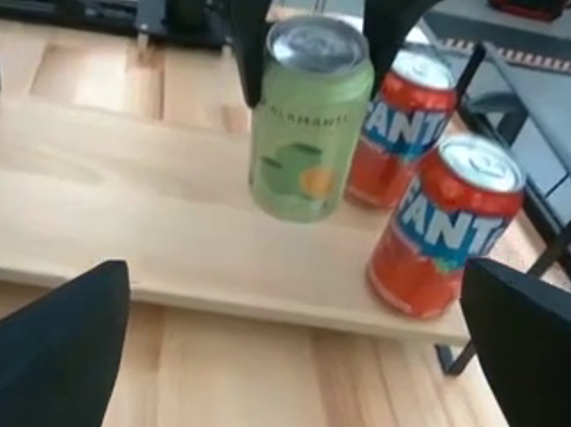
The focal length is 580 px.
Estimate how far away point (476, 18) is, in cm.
338.6
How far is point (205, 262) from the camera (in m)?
0.40
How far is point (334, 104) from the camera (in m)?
0.30
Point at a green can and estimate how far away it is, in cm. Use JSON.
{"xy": [310, 113], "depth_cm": 30.6}
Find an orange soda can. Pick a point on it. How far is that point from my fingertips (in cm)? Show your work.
Where the fingertips would meet: pixel (304, 280), depth ≈ 10.9 cm
Orange soda can: pixel (416, 101), depth ≈ 41.7 cm
Ahead = object depth - fingertip depth = 41.7 - 10.9 = 30.8 cm
Right of the fingertips ≈ 11.1 cm
Down from the fingertips ≈ -7.8 cm
Straight-line distance = sqrt(ahead^2 + right^2 + down^2) = sqrt(30.8^2 + 11.1^2 + (-7.8)^2) = 33.7 cm
